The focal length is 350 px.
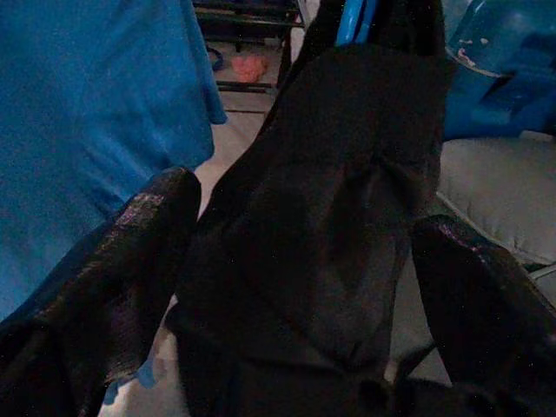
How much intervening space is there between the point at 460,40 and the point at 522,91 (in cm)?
10.0

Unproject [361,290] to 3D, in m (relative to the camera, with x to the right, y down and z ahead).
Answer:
(0.030, 0.032, 0.125)

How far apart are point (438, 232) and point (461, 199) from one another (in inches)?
14.27

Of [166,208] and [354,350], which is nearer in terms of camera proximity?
[166,208]

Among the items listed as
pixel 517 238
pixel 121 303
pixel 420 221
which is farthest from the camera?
pixel 517 238

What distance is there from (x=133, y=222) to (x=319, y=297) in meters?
0.08

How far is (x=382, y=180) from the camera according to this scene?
0.438ft

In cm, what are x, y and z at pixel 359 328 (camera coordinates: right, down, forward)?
(2.9, 4.5, 12.4)

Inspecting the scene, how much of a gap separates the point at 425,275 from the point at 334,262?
0.118 ft

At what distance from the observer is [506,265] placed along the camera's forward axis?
69 mm

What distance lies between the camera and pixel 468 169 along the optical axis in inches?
15.88

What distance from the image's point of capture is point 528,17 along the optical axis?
378 mm

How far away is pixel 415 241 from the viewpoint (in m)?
0.10

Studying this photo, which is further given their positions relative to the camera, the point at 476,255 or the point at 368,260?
the point at 368,260

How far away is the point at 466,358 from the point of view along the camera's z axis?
0.246ft

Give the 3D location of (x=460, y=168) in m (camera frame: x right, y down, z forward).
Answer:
(0.216, -0.041, 0.411)

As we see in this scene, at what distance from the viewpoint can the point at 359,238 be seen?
129mm

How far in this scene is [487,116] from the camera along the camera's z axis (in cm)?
46.0

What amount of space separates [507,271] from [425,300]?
0.107 ft

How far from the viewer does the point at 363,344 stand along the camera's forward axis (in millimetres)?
122

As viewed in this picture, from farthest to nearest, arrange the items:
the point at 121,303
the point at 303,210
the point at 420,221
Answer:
the point at 303,210 → the point at 420,221 → the point at 121,303

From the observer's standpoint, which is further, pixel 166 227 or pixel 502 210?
pixel 502 210

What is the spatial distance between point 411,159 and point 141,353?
111 millimetres
